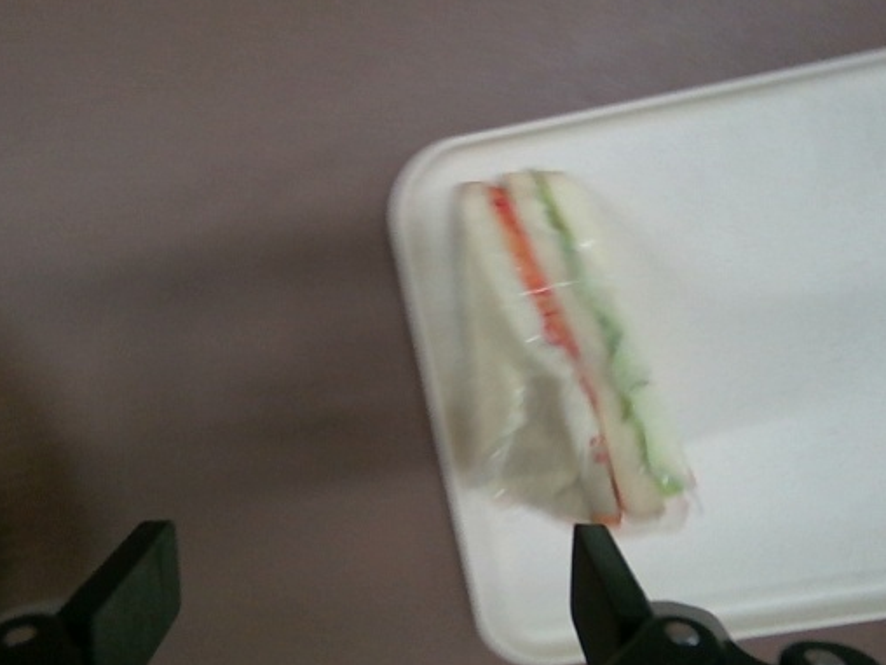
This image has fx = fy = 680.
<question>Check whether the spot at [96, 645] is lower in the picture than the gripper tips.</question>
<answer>yes</answer>
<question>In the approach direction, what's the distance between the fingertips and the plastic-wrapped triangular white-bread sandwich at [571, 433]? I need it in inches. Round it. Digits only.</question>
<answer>3</answer>
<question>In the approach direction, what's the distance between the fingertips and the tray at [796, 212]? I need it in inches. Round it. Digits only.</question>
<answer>6</answer>
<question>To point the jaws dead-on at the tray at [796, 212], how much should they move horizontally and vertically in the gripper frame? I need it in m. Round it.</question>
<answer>right by 0.17 / up by 0.07</answer>
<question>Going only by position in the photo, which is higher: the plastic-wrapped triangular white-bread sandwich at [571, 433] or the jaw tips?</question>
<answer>the plastic-wrapped triangular white-bread sandwich at [571, 433]</answer>
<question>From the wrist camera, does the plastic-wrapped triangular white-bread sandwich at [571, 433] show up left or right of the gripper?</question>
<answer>right</answer>
